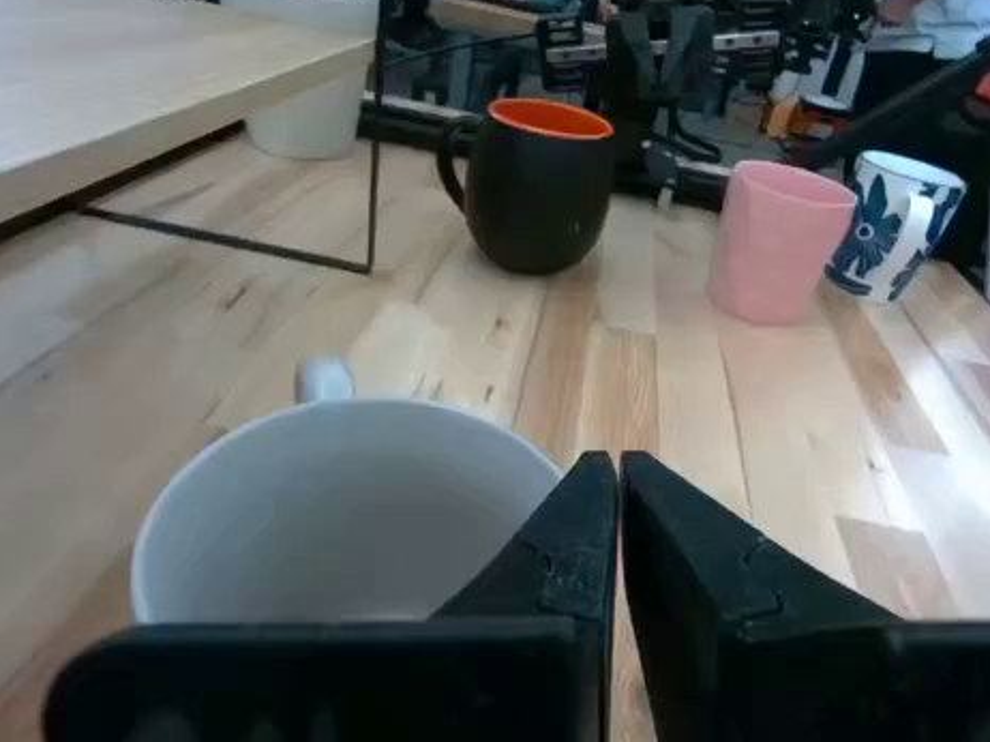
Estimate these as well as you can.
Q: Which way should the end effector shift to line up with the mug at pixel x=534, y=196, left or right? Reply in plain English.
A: With respect to the fingers, the mug at pixel x=534, y=196 is located on the left.
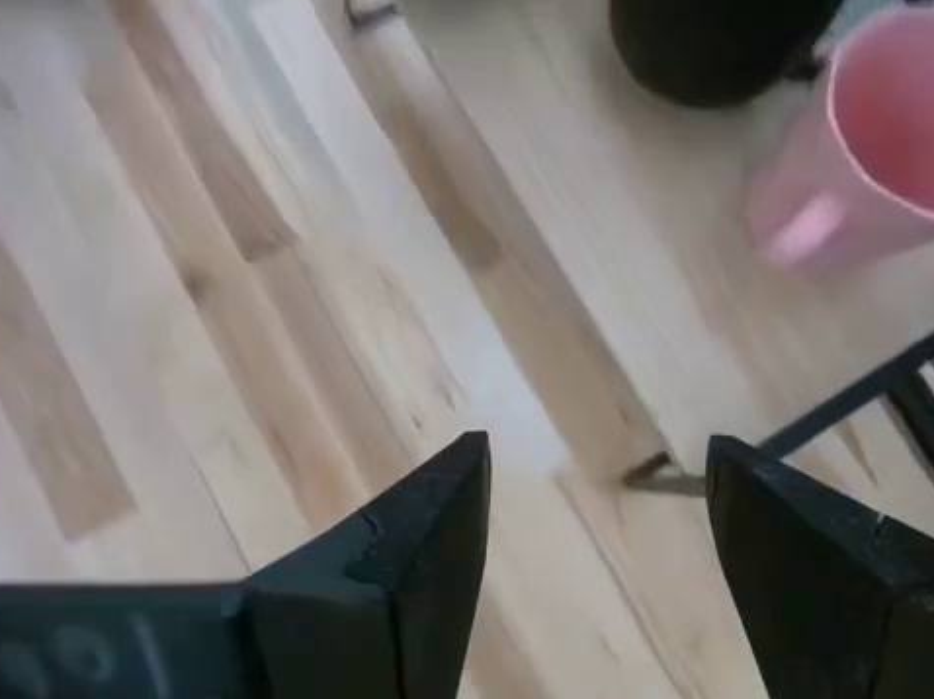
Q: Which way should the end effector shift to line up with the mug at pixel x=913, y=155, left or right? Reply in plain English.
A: With respect to the fingers, the mug at pixel x=913, y=155 is located on the right.
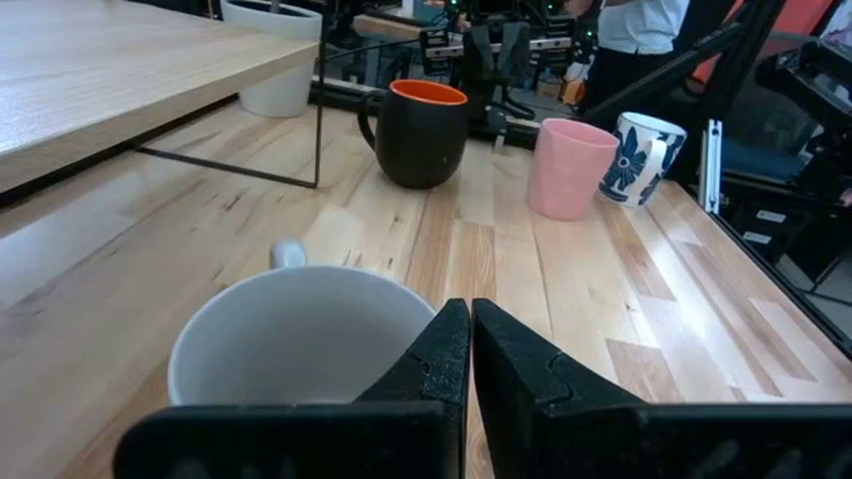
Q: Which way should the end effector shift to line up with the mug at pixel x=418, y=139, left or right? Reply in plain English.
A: With respect to the fingers, the mug at pixel x=418, y=139 is located on the left.
